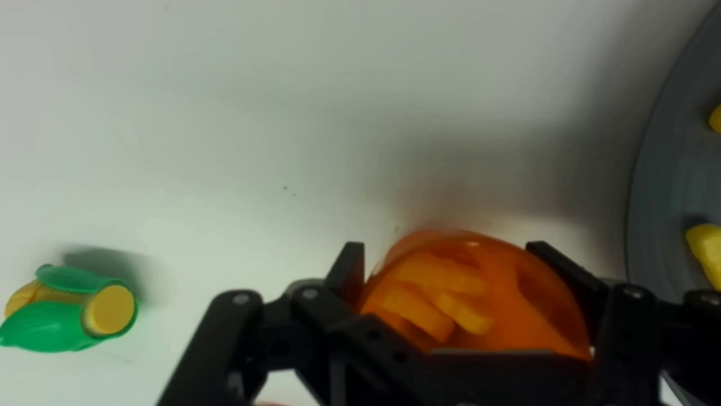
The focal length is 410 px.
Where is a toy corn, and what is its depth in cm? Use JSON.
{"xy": [67, 307], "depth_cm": 20.9}
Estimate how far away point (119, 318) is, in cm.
22.2
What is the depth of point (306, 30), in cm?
19.0
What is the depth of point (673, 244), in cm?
17.2
